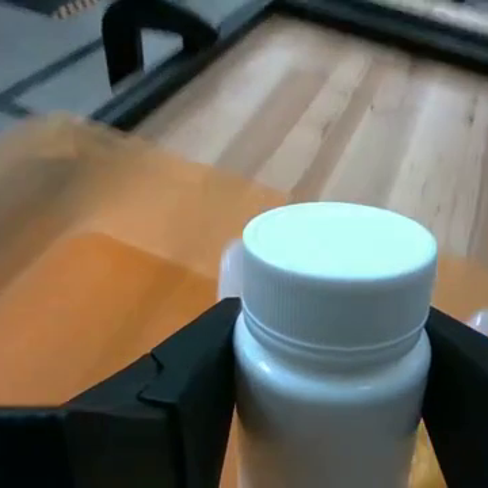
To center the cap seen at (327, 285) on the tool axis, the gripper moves 4 millimeters left and 24 millimeters up.
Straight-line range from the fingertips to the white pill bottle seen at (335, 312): 35 millimeters.
